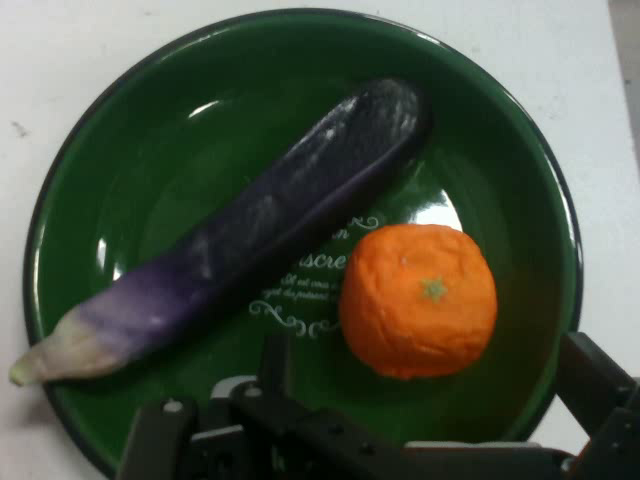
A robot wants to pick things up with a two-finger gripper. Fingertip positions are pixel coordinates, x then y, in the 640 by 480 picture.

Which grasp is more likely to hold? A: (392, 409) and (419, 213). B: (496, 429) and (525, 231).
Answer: A

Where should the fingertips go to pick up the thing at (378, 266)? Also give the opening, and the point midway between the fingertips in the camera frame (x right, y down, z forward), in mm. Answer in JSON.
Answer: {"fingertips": [[315, 308], [507, 307]], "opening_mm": 78, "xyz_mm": [37, 28, 247]}

